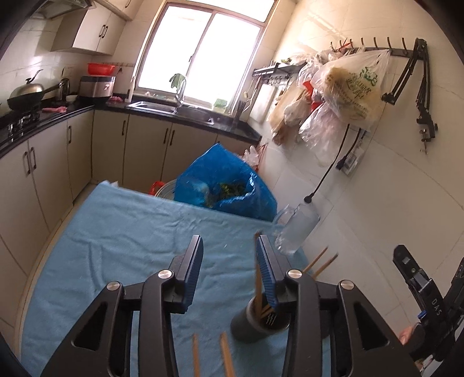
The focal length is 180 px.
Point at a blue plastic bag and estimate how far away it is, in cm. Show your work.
Location: (199, 185)
Edge pixels: (186, 169), (268, 188)
Span in the image = √((268 - 186)² + (188 - 169)²) = 84 px
Actual span ≈ 38.0 cm
Distance = focal length · actual span / span in the image = 180 · 38.0 / 84 = 81.4 cm
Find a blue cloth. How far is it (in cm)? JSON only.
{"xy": [123, 236], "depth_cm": 35.9}
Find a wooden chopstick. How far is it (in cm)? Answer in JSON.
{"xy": [223, 339], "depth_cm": 24.9}
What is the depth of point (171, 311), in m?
0.07
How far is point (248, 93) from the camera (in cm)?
158.1
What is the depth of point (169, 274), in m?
0.08
